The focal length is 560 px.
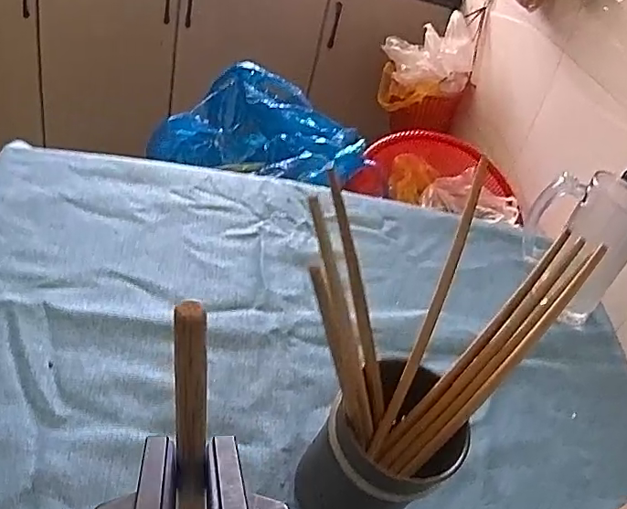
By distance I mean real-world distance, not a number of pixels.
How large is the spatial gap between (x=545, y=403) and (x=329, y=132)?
540 mm

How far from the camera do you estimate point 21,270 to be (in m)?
0.420

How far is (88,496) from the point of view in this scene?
0.304 m

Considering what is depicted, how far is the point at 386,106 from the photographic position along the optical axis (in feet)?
4.145

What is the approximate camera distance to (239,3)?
4.241 ft

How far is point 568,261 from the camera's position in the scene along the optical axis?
29.9 cm

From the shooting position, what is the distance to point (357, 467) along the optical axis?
11.18 inches

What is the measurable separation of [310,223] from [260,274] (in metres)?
0.098

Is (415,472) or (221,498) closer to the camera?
(221,498)

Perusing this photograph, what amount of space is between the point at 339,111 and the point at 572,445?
122.5 centimetres

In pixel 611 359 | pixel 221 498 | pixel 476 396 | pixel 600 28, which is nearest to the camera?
pixel 221 498

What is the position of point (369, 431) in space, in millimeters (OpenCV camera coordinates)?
(34, 98, 305)

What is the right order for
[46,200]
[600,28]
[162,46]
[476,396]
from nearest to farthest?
1. [476,396]
2. [46,200]
3. [600,28]
4. [162,46]

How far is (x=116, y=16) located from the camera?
1272 millimetres

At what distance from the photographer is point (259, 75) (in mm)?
936

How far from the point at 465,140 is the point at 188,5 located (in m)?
0.740

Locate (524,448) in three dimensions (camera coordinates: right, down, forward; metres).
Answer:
(0.184, 0.155, 0.431)

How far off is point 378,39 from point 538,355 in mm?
1090

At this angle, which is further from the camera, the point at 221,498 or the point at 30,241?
the point at 30,241

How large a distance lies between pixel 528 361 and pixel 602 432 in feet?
0.341

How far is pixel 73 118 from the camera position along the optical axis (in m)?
1.448

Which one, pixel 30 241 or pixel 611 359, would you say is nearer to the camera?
pixel 30 241

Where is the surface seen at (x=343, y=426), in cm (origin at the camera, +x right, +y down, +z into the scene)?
(1.8, 9.0, 28.9)
